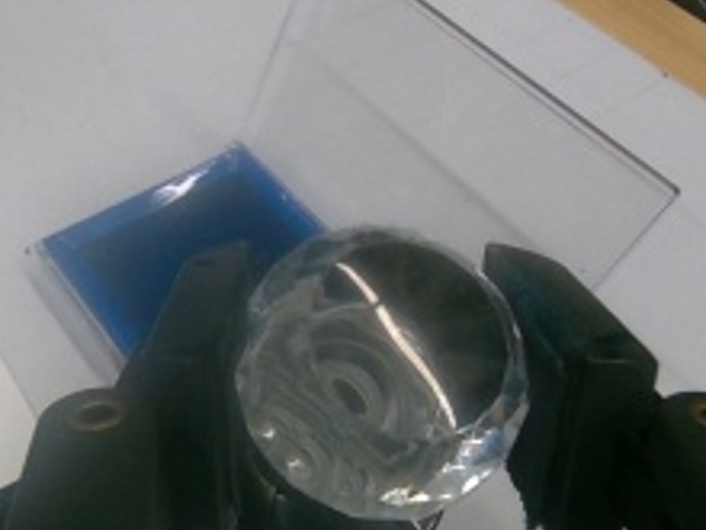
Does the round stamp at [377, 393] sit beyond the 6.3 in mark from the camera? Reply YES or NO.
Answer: NO
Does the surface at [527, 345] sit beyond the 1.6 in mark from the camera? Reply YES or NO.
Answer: YES
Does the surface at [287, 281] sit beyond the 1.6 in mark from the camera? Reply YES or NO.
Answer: YES
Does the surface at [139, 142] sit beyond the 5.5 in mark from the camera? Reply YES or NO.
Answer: YES
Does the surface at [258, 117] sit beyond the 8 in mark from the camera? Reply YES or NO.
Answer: YES
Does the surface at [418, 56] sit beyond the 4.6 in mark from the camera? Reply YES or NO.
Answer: YES
